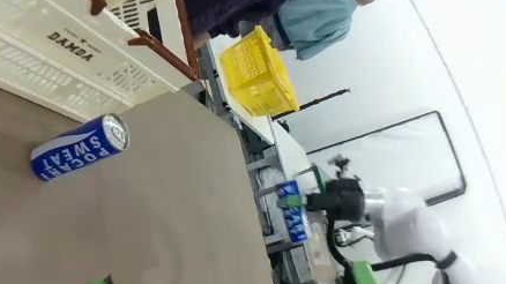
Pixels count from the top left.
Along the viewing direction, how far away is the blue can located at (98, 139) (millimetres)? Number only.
488

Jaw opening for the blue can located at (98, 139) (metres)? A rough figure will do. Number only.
0.05

